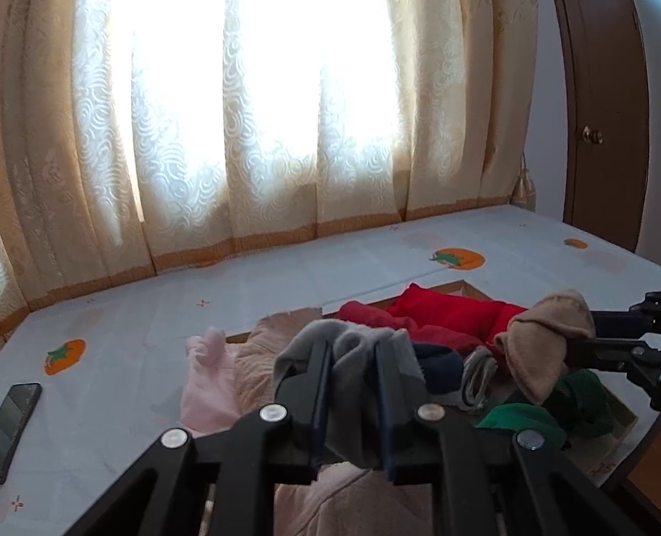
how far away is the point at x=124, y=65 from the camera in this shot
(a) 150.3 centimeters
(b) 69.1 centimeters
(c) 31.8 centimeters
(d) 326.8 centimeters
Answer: (c)
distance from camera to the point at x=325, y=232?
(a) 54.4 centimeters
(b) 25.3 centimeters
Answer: (a)
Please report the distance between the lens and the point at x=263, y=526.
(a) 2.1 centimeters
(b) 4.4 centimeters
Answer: (b)
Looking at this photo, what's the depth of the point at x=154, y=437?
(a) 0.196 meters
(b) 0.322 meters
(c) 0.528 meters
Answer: (a)
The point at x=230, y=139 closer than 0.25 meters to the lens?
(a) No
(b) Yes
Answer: (a)
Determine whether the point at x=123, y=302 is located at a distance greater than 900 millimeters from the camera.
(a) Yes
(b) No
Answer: (b)
